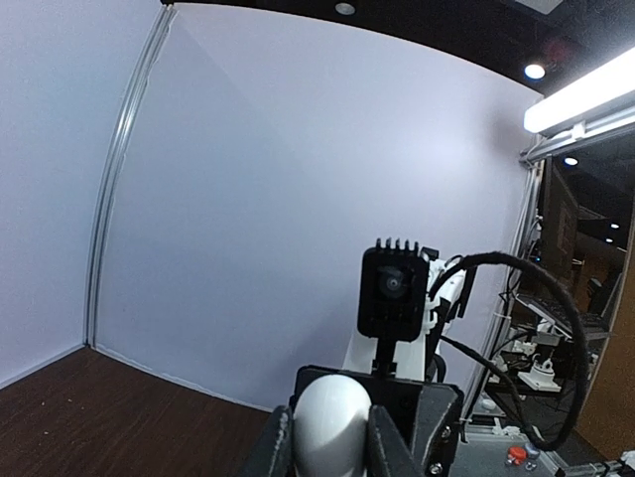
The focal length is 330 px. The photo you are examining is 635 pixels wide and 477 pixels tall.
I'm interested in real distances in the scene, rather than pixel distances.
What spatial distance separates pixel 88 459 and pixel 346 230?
26.48 inches

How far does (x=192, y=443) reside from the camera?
1.669ft

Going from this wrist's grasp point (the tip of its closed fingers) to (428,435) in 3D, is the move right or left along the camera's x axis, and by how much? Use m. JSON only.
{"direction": "right", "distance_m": 0.043}

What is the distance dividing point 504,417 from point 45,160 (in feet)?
4.505

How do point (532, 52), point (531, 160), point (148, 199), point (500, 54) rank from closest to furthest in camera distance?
point (531, 160) < point (148, 199) < point (532, 52) < point (500, 54)

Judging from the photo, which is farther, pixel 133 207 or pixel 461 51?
pixel 461 51

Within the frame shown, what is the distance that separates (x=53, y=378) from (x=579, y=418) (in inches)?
136.64

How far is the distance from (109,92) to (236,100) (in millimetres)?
326

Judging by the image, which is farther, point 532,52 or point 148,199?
point 532,52

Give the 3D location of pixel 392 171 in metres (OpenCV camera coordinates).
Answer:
(0.148, -0.172, 0.724)

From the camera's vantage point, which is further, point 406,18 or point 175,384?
point 406,18

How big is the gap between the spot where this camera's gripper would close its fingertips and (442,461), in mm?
94

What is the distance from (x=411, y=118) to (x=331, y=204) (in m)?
0.274

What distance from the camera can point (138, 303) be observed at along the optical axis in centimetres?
75.0

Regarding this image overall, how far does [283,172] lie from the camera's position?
729 millimetres

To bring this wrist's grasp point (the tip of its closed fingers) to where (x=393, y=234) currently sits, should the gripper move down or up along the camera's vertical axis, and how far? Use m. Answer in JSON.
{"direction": "up", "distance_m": 0.085}

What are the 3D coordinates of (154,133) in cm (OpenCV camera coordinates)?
(-43.2, -28.8, 73.1)

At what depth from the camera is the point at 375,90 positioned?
716mm

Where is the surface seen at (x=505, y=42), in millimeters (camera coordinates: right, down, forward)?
(1467, -1686, 2108)

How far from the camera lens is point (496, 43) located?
7.043 feet

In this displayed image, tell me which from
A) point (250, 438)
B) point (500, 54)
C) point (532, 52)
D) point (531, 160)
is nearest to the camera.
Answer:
point (250, 438)

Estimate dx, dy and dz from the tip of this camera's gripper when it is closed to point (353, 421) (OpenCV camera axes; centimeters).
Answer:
(0.6, -0.6, -1.1)

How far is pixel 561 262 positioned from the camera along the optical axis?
66.4 cm

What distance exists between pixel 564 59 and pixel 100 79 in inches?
117.27

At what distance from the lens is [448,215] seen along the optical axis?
0.725 meters

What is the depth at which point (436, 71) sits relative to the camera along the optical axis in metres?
0.710

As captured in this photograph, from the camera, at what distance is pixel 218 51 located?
71.8 centimetres
